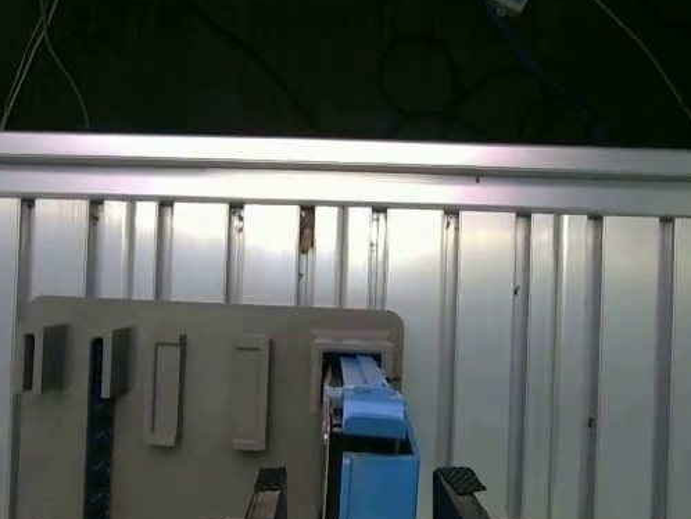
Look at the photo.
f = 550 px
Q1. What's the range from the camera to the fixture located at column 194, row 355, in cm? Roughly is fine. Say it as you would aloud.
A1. twenty-nine centimetres

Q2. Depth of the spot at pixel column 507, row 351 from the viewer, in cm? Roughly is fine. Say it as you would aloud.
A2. thirty-one centimetres

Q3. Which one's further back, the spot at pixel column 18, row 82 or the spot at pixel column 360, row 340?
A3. the spot at pixel column 18, row 82

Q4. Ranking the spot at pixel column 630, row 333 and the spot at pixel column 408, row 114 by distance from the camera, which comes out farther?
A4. the spot at pixel column 408, row 114

